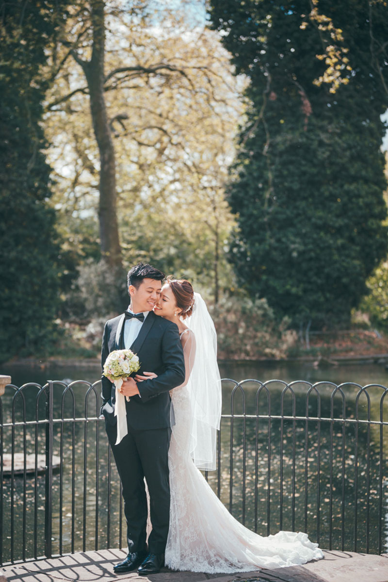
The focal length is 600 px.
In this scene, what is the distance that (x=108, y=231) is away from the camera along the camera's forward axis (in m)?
20.8

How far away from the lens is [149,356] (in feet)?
12.9

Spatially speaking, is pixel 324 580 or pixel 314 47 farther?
pixel 314 47

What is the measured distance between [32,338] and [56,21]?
30.5ft

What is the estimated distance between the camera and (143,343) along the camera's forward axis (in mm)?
3938

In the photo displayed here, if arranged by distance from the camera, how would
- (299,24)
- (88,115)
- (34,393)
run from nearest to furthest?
(34,393) < (299,24) < (88,115)

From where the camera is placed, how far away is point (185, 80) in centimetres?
2117

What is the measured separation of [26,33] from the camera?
17188 millimetres

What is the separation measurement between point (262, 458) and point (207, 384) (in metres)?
5.85

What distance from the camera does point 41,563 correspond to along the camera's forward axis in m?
4.37

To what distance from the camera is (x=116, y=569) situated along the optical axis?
13.4ft

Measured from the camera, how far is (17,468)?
856 cm

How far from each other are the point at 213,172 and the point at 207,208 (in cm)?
158

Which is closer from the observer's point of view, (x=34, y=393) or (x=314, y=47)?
(x=34, y=393)

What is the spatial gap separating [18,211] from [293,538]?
1629cm

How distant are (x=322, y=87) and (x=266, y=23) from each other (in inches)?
106

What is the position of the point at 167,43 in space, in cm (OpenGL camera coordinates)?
(-91, 835, -2023)

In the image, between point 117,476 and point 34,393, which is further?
point 34,393

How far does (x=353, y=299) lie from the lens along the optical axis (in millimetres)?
20312

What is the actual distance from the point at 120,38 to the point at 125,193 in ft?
21.5

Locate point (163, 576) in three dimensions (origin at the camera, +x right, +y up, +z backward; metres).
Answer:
(-0.20, -1.86, -3.92)

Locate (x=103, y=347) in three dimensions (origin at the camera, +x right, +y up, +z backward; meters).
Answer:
(-0.62, -0.39, -4.11)

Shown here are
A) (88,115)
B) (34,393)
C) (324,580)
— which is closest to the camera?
(324,580)
